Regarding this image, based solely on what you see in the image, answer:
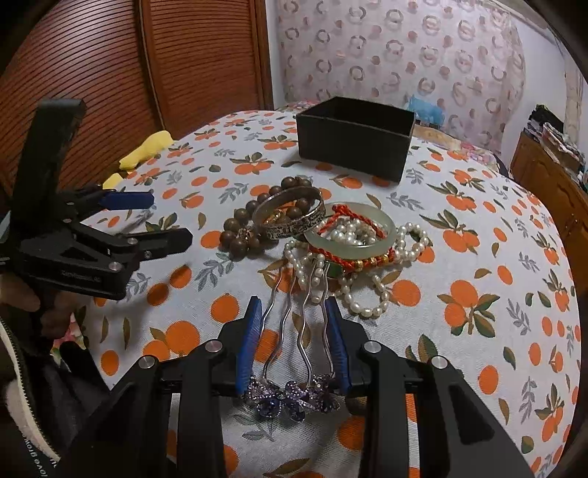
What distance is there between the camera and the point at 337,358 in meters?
0.074

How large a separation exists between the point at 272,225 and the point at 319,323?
73 millimetres

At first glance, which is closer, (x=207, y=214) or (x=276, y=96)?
(x=207, y=214)

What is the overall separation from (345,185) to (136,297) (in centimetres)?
22.2

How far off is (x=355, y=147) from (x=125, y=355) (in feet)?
0.931

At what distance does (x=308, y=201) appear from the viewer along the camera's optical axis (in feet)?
0.632

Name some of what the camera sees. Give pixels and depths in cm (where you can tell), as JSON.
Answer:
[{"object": "green bangle", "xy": [353, 235]}, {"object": "black box", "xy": [355, 140], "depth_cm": 21.3}, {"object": "hair comb", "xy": [295, 401], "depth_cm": 9.0}, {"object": "orange-print cloth", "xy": [478, 257], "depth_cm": 15.3}, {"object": "silver bangle", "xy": [290, 217]}]

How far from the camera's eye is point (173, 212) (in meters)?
0.217

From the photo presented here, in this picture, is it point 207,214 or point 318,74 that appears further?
point 318,74

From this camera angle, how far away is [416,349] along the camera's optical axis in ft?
0.380

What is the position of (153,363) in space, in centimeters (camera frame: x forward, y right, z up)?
(6.0, -4.8, -4.0)

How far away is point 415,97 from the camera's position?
4.746ft

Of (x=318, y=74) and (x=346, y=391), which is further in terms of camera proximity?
(x=318, y=74)

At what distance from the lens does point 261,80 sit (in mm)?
1116

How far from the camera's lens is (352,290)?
147 millimetres

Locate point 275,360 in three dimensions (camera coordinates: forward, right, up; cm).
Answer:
(11.9, -1.0, -6.5)

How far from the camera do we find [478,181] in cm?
23.0

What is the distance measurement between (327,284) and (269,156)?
199 mm
